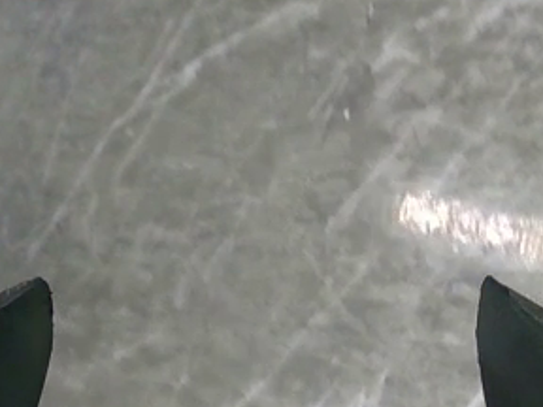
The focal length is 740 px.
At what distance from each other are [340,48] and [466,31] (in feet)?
0.226

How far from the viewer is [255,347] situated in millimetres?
362

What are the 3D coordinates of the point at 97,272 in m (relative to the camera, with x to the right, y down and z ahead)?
(-0.105, 0.041, 0.447)

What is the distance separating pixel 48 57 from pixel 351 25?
0.260m

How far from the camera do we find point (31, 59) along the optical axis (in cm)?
55.6

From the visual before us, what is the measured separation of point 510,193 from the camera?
30.7 centimetres

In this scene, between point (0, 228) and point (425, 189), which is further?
point (0, 228)

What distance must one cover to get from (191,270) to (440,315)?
0.482 feet

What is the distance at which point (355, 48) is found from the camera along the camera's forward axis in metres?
0.376

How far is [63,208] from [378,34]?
0.237 m

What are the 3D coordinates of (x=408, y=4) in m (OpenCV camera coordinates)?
(0.067, -0.098, 0.363)

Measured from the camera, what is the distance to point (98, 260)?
0.449m

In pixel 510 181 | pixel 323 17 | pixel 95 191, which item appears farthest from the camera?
pixel 95 191

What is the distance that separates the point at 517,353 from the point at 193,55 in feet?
1.177

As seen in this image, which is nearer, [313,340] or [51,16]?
[313,340]

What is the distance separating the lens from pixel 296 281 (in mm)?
358

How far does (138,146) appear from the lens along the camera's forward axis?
455mm

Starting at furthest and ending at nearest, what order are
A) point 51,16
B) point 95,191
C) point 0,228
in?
1. point 51,16
2. point 0,228
3. point 95,191

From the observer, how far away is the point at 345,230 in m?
0.349

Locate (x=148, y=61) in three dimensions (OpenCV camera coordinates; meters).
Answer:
(-0.078, -0.090, 0.472)

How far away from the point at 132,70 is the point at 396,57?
0.632 feet

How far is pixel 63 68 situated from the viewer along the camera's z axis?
20.74 inches

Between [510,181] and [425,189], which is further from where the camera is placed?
[425,189]
